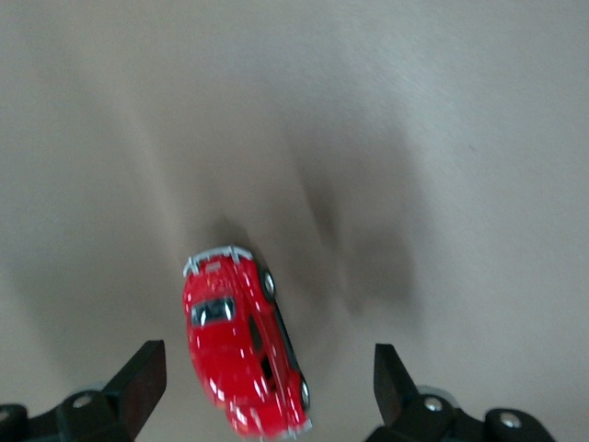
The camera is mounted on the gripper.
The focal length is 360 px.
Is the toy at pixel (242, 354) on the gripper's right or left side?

left

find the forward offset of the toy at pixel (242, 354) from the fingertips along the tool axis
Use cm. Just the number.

0.8

